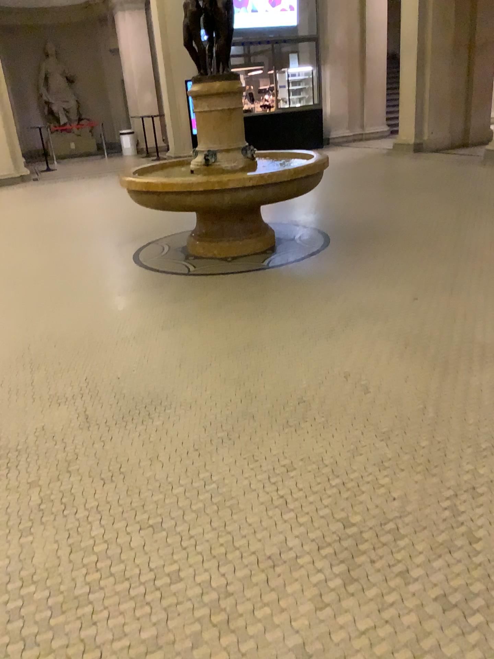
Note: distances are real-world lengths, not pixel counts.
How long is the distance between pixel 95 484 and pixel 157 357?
1117 mm

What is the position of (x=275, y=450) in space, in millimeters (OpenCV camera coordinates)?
(122, 532, 2270)

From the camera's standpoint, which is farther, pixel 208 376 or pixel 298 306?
pixel 298 306

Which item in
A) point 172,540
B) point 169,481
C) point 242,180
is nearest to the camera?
point 172,540

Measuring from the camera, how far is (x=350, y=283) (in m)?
4.09

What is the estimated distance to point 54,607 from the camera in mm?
1629

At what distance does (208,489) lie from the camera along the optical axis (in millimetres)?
2072

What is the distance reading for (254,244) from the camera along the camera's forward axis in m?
4.78

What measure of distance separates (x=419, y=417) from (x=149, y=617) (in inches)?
55.0

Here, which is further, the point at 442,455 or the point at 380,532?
the point at 442,455

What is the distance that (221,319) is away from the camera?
364 cm

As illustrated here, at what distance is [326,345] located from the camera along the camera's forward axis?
3.14 meters

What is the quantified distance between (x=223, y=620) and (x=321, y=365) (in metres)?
1.58

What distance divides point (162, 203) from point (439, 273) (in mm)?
2277

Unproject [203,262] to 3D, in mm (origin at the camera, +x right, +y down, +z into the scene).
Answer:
(-358, -502, 4602)

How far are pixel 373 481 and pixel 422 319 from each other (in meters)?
1.58

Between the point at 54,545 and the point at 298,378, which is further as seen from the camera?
the point at 298,378

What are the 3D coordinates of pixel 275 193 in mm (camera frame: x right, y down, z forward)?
(250, -1097, 4648)

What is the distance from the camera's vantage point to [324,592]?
5.25 feet

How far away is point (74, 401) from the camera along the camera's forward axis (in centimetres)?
280

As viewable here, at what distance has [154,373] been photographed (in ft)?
9.88

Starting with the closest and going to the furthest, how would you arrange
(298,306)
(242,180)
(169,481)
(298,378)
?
1. (169,481)
2. (298,378)
3. (298,306)
4. (242,180)

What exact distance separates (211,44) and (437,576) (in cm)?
459
